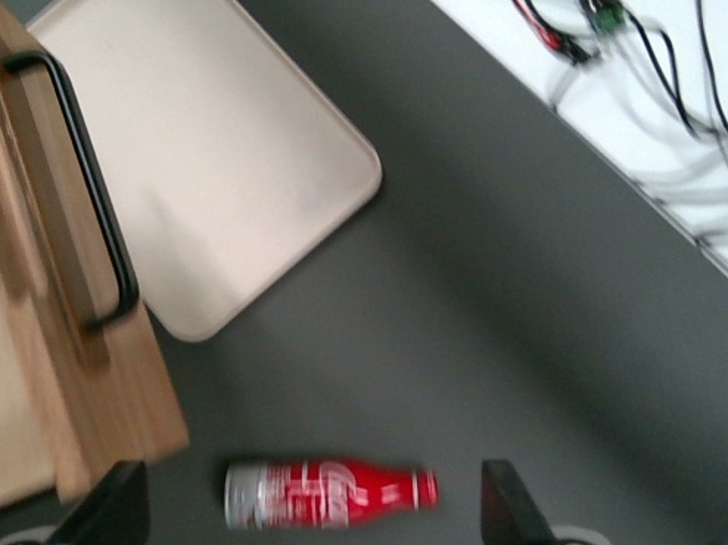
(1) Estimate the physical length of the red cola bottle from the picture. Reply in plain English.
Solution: close to 19cm
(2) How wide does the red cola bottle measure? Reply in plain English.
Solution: It's about 6cm across.
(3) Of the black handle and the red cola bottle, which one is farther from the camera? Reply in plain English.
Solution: I think the red cola bottle.
